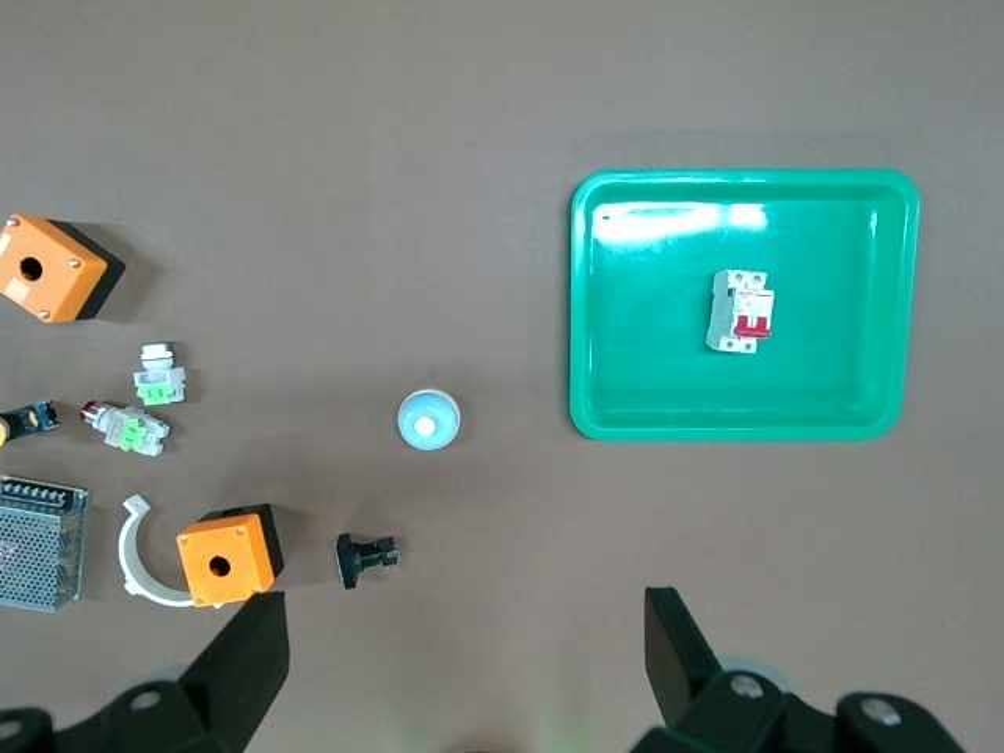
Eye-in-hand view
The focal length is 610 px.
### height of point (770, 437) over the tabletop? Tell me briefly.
Measured up from the tabletop, point (770, 437) is at 2.6 cm.

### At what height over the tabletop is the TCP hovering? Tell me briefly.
The fingertips are 47.4 cm off the tabletop.

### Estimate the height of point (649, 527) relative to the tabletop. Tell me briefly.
Relative to the tabletop, the height of point (649, 527) is 0.0 cm.

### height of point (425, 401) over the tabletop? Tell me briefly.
Relative to the tabletop, the height of point (425, 401) is 2.9 cm.

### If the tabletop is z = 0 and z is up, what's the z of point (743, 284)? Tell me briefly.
Measured up from the tabletop, point (743, 284) is at 4.7 cm.

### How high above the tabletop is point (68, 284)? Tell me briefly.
Relative to the tabletop, the height of point (68, 284) is 6.5 cm.

